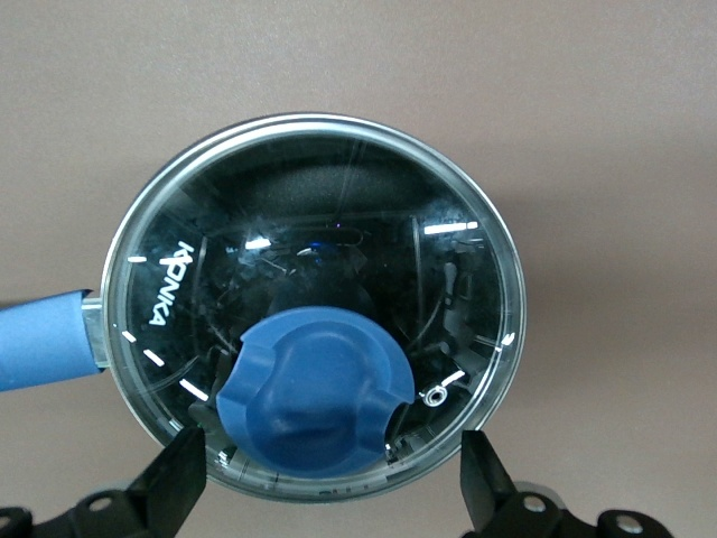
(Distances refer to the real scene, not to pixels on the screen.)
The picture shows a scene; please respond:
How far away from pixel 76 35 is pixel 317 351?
21.1cm

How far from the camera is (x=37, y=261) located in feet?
0.813

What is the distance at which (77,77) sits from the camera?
223 mm

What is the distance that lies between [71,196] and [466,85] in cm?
22.7

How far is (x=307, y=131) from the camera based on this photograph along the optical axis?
156 millimetres

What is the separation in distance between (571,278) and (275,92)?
21.1 centimetres

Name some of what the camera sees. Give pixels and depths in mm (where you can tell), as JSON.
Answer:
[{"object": "glass lid", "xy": [315, 304]}, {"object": "blue knob", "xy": [312, 395], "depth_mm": 138}]

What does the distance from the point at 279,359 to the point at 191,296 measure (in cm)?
5.3

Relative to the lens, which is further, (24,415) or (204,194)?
(24,415)

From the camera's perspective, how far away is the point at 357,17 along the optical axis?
0.735 feet

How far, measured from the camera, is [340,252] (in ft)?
0.544

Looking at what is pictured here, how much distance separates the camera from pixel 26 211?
0.239 metres

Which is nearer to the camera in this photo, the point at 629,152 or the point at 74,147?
the point at 74,147

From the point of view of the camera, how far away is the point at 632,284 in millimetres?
279

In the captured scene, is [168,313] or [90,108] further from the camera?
[90,108]

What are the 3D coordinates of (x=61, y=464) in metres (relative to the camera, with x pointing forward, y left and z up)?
(0.288, 0.201, -0.128)

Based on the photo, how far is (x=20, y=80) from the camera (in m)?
0.221

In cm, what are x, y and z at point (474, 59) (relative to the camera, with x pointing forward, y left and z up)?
(23.4, -6.1, 11.6)
